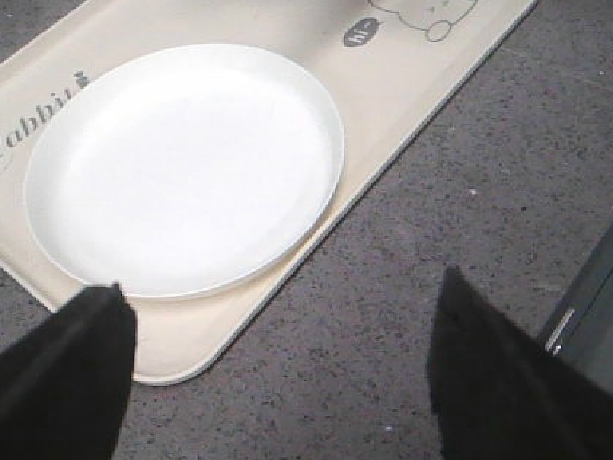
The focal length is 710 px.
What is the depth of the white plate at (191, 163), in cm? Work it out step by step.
Real size ≈ 18.1 cm
Edges: (31, 227), (338, 115)
Size in the image = sqrt((338 - 31)^2 + (227 - 115)^2) = 327 px
Distance = focal length * real size / size in the image = 710 * 18.1 / 327 = 39.3 cm
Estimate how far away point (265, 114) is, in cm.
43.5
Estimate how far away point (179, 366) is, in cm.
34.4
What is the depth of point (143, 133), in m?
0.440
